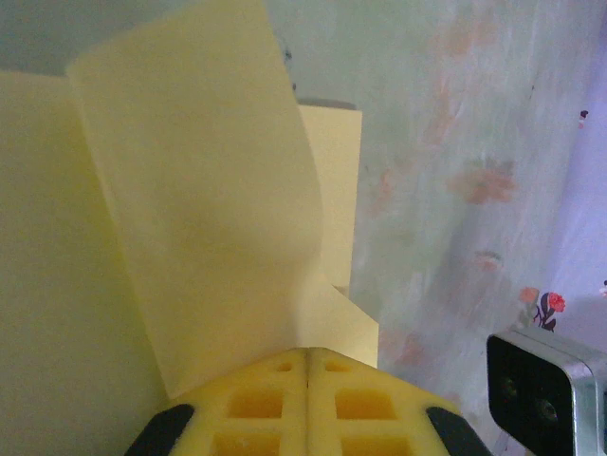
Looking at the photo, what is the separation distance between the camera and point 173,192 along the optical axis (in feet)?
0.190

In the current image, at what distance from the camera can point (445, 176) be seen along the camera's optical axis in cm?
15.7

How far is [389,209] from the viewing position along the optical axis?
4.85 inches

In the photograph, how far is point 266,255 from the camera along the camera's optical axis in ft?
0.246

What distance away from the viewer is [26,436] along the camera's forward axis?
52mm

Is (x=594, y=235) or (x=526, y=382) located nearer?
(x=526, y=382)

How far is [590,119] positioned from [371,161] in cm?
63.7

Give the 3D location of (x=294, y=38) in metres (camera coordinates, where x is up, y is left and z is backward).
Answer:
(0.039, 0.002, -0.076)

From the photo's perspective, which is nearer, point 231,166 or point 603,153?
point 231,166

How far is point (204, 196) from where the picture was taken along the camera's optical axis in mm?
62

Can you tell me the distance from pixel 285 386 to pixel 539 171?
364 mm

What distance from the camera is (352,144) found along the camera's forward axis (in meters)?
0.093

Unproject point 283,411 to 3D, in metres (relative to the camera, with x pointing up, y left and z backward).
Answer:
(-0.031, 0.003, -0.063)

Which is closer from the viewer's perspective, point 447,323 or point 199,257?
point 199,257

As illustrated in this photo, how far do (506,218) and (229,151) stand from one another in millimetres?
265

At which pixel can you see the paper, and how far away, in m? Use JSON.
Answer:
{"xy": [199, 218], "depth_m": 0.062}

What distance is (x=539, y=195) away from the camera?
1.228 feet

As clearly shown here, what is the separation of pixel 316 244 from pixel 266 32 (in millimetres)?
44
